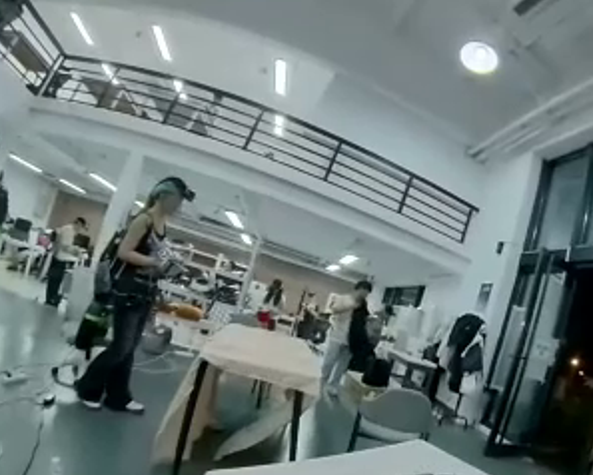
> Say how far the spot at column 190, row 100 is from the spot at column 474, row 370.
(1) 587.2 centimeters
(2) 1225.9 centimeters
(1) 587.2 centimeters
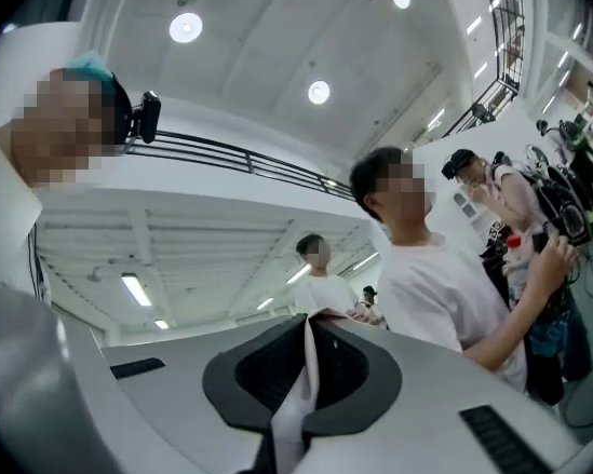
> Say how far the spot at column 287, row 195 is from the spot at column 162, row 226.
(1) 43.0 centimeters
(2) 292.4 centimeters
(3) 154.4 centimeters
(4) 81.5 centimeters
(3) 154.4 centimeters
